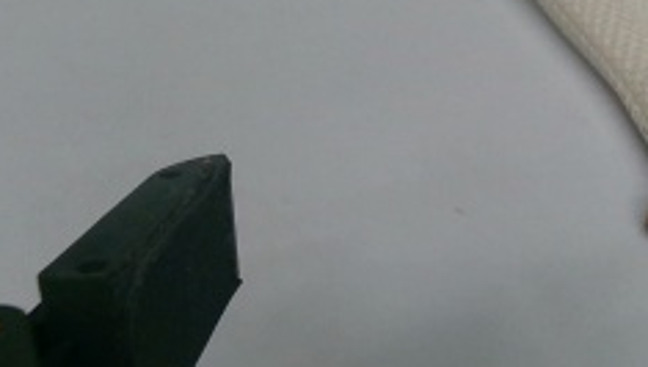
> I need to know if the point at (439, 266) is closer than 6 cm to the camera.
No.
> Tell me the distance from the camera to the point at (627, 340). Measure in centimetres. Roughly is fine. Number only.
13
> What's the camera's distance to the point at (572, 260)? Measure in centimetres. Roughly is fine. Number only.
15
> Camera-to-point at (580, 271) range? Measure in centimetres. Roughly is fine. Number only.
15
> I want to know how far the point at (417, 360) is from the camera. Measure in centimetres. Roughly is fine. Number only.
14
